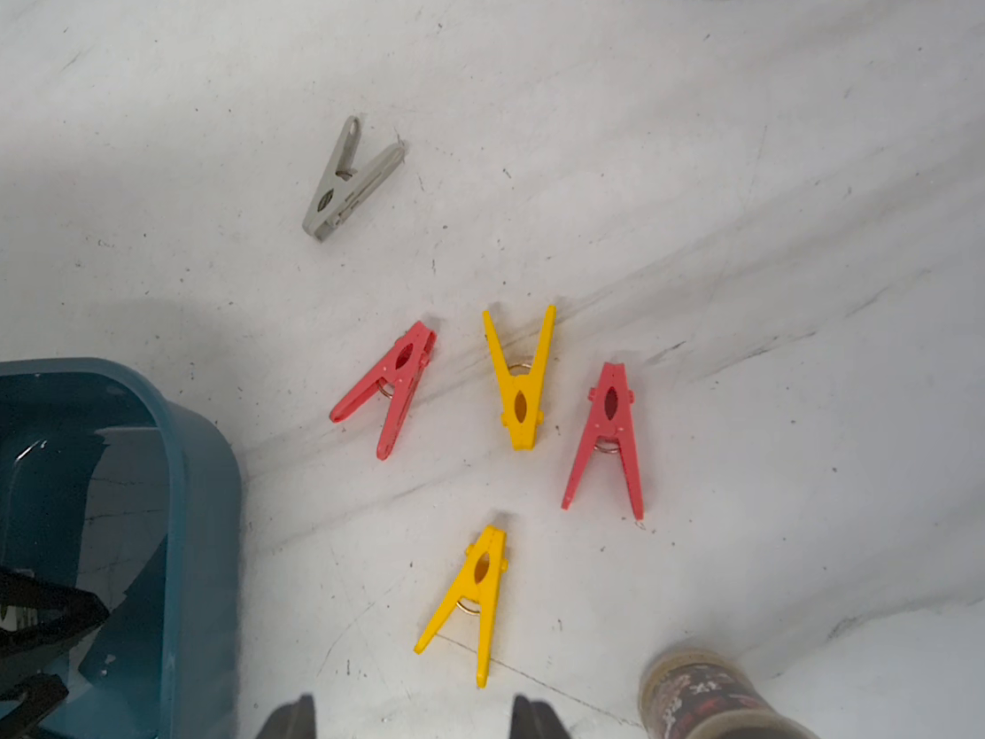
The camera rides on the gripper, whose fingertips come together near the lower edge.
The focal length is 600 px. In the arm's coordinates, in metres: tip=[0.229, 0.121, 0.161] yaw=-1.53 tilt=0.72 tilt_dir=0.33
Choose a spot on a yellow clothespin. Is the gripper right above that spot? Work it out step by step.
Yellow clothespin: at (484, 560)
Spot straight below the gripper: (509, 618)
Offset right in the image: about -0.009 m
Offset up in the image: about 0.020 m
Image right, in the arm's axes = (cos(yaw), sin(yaw)) = (cos(-1.53), sin(-1.53)) = (0.041, -0.999)
Image up, in the arm's axes = (-sin(yaw), cos(yaw)) = (0.999, 0.041)
Move = offset right * image right + offset up * image up = -0.009 * (0.041, -0.999) + 0.020 * (0.999, 0.041) = (0.020, 0.010) m
Target = tip + move = (0.229, 0.121) + (0.020, 0.010) = (0.249, 0.131) m
Distance to move = sqrt(0.020^2 + 0.010^2) = 0.022 m
Lined up (within 0.02 m)? 0.022 >= 0.02, so no
